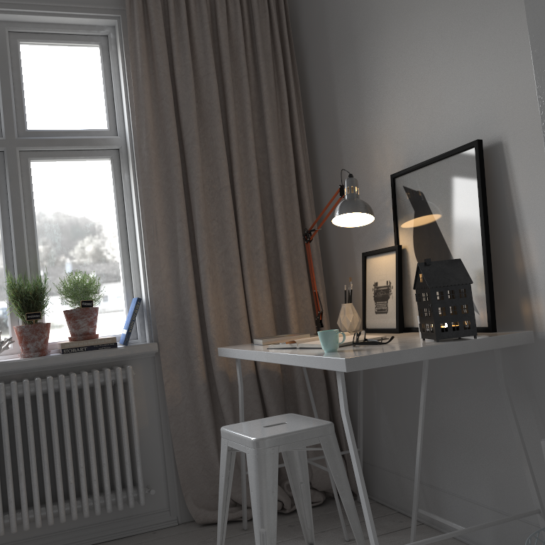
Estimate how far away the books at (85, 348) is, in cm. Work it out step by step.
Edges: (60, 351), (117, 345)
True span ≈ 25.5 cm
Apparent span = sqrt((117 - 60)^2 + (351 - 345)^2) = 57 px
Focal length ≈ 630 px
Depth = focal length * true span / apparent span = 630 * 25.5 / 57 = 281.8 cm
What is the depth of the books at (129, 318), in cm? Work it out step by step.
Edges: (137, 297), (123, 345)
True span ≈ 22.6 cm
Apparent span = sqrt((137 - 123)^2 + (345 - 297)^2) = 50 px
Depth = focal length * true span / apparent span = 630 * 22.6 / 50 = 284.8 cm
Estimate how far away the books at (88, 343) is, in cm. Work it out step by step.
Edges: (59, 345), (116, 340)
True span ≈ 25.3 cm
Apparent span = sqrt((116 - 59)^2 + (345 - 340)^2) = 57 px
Depth = focal length * true span / apparent span = 630 * 25.3 / 57 = 279.6 cm
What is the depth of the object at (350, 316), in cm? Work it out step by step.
Edges: (349, 302), (349, 333)
True span ≈ 13.4 cm
Apparent span = 333 - 302 = 31 px
Depth = focal length * true span / apparent span = 630 * 13.4 / 31 = 272.3 cm
